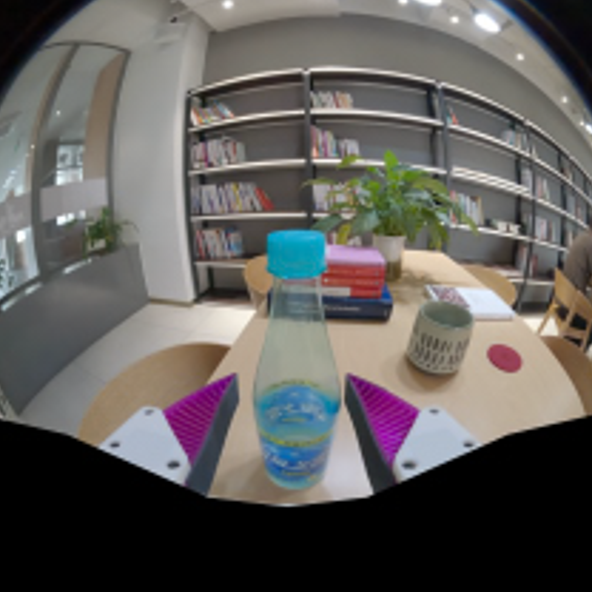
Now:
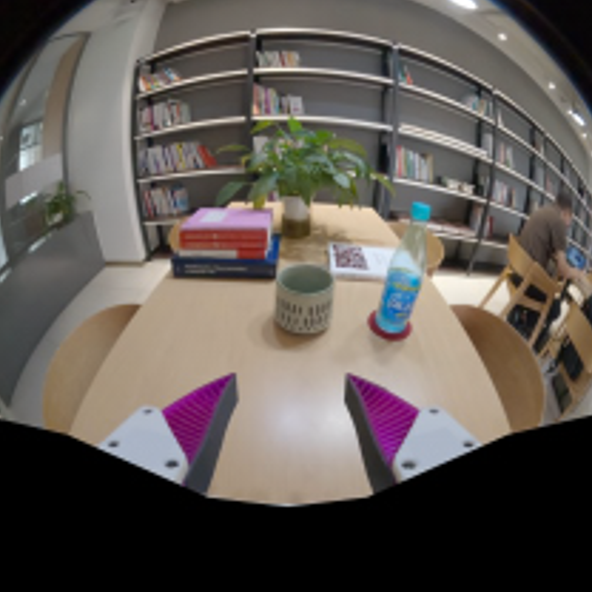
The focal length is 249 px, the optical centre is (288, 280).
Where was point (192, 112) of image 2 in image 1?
[247, 152]
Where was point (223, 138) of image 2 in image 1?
[280, 181]
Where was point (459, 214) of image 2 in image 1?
[506, 256]
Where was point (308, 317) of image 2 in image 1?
[454, 354]
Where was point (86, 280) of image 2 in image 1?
[128, 313]
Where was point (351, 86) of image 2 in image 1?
[402, 129]
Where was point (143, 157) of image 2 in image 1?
[196, 195]
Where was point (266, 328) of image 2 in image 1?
[401, 372]
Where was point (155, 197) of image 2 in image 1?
[207, 238]
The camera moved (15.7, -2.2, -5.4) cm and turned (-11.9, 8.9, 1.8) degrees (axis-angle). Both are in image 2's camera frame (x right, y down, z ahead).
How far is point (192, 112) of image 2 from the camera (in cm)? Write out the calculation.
In image 1: (247, 152)
Lens distortion: too large to triangulate
Depth ~ 170.2 cm
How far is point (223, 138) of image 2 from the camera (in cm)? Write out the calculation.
In image 1: (280, 181)
Lens distortion: too large to triangulate
Depth ~ 184.4 cm
